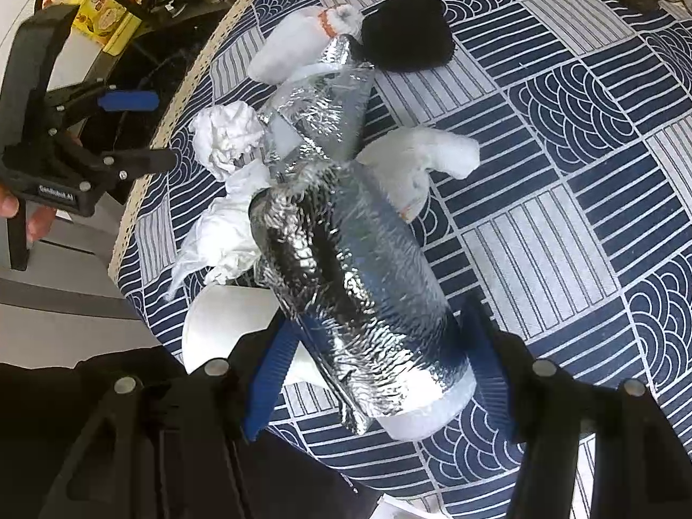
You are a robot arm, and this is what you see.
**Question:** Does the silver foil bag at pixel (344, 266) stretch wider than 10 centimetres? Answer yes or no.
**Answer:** no

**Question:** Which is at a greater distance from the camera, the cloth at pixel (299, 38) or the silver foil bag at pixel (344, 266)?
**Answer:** The cloth is farther.

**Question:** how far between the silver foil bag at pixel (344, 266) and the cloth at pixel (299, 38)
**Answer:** Best guess: 188 millimetres.

